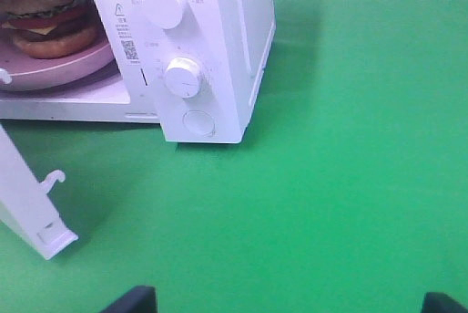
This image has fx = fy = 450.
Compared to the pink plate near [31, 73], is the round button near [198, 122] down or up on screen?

Down.

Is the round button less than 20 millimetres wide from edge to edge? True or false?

False.

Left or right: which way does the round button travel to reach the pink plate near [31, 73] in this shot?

Left.

